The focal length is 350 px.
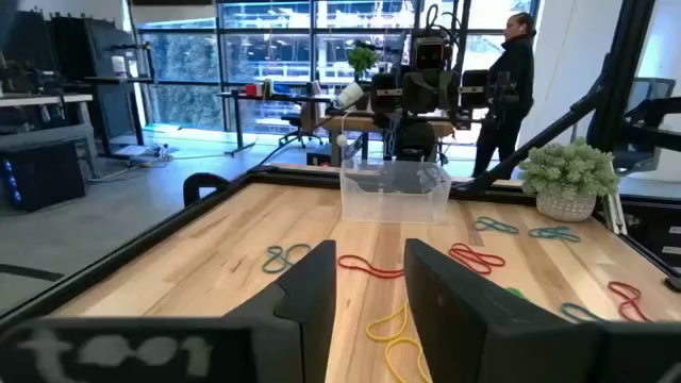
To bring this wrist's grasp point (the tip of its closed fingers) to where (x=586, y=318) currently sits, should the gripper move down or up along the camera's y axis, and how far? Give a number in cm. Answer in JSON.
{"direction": "down", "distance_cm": 11.7}

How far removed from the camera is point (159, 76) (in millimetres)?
4849

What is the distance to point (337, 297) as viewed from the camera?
0.406m

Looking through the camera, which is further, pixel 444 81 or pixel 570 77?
pixel 570 77

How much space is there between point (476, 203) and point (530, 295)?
0.319m

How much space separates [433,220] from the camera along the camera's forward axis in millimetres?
610

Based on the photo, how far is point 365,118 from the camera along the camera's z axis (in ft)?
6.926

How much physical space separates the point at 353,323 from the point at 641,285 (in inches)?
15.03

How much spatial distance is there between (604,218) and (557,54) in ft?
11.835

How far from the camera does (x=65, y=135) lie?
2.950 m

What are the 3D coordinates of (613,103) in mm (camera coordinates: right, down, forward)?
(481, -163, 605)

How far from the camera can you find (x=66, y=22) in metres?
3.449

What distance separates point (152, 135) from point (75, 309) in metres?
5.332

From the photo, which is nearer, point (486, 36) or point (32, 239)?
point (32, 239)

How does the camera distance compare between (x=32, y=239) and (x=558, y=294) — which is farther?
(x=32, y=239)

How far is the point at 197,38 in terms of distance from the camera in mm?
4614

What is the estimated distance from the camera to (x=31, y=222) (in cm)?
249.9

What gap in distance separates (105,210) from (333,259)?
128.73 inches

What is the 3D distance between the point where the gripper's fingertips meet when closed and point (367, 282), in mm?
339

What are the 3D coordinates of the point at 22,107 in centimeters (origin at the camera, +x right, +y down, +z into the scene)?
(-270.7, -74.0, 289.0)

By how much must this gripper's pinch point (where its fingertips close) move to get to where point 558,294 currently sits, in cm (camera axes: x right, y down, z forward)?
(25.4, 10.2, 31.0)

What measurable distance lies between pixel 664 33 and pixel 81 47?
537.4cm

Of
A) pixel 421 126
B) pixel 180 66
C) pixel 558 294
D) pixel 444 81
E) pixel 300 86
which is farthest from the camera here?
pixel 180 66

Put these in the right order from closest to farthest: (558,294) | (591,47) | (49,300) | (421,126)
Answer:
(49,300)
(558,294)
(421,126)
(591,47)

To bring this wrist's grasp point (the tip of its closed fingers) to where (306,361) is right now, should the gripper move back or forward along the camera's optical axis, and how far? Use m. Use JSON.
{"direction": "back", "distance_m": 0.052}

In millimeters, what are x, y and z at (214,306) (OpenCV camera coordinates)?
(-143, 125, 384)

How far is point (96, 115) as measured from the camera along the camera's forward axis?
3.689 meters
